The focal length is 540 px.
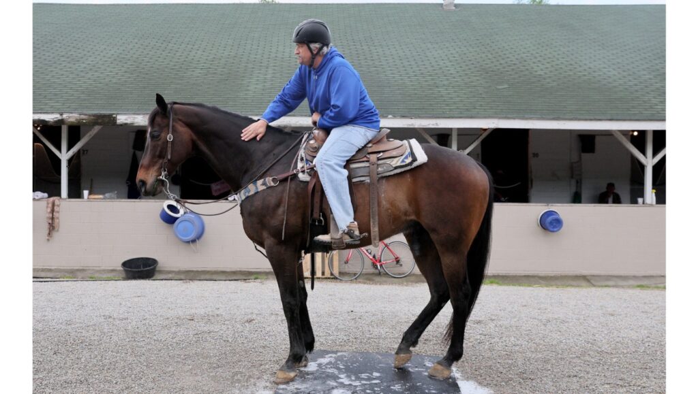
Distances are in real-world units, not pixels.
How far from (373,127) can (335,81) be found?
501 millimetres

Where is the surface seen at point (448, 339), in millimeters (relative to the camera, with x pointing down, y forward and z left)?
(1227, 4602, -850)

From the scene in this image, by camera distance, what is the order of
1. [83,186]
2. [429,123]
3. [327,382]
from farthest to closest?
[83,186], [429,123], [327,382]

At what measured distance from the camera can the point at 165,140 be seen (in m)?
4.21

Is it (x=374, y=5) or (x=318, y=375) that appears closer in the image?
(x=318, y=375)

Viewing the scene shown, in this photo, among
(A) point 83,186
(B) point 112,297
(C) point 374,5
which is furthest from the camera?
(C) point 374,5

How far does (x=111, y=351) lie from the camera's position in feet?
16.5

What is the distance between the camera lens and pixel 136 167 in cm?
1244

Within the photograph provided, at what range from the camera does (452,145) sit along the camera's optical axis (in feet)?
35.7

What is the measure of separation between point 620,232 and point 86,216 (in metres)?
10.8

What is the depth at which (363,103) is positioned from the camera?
423 cm

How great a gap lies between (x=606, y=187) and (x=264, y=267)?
8.35 m

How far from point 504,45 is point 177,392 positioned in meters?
13.0

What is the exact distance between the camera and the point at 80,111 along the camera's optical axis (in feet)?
33.8

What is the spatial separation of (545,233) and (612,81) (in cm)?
425

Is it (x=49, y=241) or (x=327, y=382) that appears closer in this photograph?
(x=327, y=382)

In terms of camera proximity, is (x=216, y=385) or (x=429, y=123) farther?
(x=429, y=123)

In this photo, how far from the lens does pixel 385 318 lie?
6.63 meters

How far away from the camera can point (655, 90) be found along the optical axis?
11.8 m

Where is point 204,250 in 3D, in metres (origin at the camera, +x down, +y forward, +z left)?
(1.07, 10.76, 2.89)

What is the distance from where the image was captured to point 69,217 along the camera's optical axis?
1074 centimetres

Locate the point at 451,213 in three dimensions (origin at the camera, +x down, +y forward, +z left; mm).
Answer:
(128, 4195, -802)

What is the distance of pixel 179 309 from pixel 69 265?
497cm
